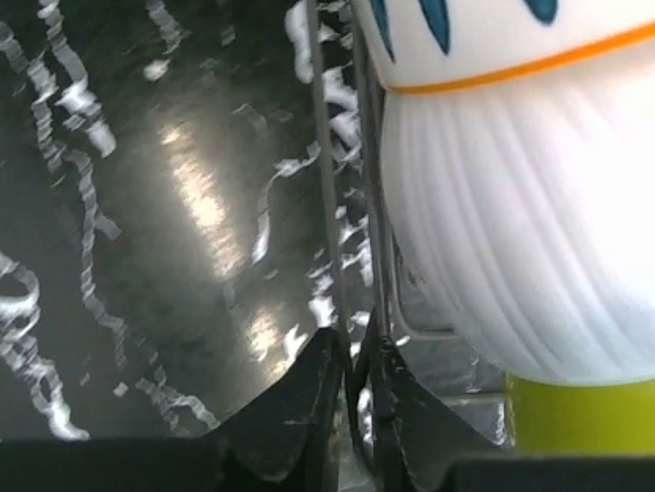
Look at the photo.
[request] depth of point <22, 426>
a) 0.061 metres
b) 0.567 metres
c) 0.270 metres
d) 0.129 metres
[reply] c) 0.270 metres
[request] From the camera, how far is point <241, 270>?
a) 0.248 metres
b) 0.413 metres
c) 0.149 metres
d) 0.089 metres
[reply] a) 0.248 metres
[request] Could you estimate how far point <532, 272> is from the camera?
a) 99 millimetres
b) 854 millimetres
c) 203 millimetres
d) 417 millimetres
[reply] a) 99 millimetres
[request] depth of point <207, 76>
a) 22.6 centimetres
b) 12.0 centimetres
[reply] a) 22.6 centimetres
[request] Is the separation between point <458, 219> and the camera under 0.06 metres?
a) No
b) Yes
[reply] a) No
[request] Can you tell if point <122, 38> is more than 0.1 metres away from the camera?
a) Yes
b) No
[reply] a) Yes
